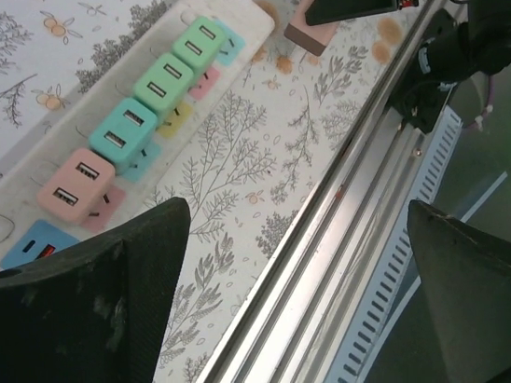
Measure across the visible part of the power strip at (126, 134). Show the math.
Real size ≈ 7.8 cm
Edge pixels: (86, 95), (164, 172)
Size in pixels = √((164 − 86)² + (172 − 95)²) = 110 px
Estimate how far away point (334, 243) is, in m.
0.37
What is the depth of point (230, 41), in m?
0.32
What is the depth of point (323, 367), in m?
0.33
